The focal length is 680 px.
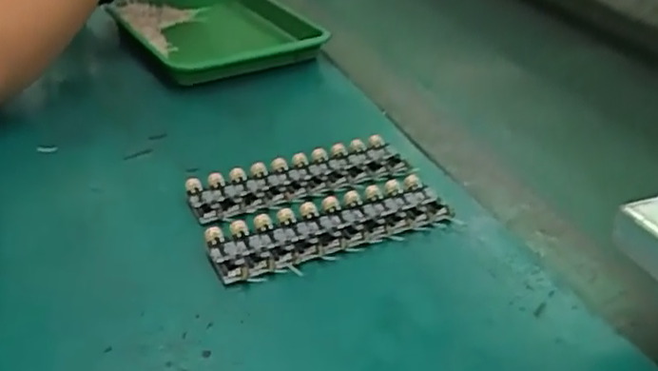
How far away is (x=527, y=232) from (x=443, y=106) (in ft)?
0.83

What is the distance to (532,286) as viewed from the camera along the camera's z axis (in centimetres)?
37.8

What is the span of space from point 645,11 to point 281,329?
762 mm

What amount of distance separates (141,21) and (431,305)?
512mm

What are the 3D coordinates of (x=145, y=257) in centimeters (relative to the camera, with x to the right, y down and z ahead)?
(-10.9, 4.2, 40.0)

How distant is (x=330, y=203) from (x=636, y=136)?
34.70 inches

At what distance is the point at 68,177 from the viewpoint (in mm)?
477

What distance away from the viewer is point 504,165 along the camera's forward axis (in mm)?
484

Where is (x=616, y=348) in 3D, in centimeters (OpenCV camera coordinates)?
(14.6, 8.3, 34.3)

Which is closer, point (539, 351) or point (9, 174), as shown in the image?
point (539, 351)

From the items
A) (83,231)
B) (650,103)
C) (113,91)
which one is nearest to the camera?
(83,231)

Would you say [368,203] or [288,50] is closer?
[368,203]

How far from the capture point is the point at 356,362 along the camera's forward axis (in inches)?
13.00

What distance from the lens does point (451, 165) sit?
1.628 feet

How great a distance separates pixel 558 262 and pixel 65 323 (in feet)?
0.93

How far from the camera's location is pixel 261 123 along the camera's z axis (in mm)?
552

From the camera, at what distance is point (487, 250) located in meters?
0.41

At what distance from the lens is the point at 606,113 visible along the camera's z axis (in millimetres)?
1121

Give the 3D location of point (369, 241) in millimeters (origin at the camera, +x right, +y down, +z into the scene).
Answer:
(25, 34, 415)

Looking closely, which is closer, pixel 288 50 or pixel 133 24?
pixel 288 50

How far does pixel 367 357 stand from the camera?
33.2cm

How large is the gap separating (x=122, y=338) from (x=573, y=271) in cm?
25.8

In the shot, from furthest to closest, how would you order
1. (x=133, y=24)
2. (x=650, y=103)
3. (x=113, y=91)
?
(x=650, y=103), (x=133, y=24), (x=113, y=91)
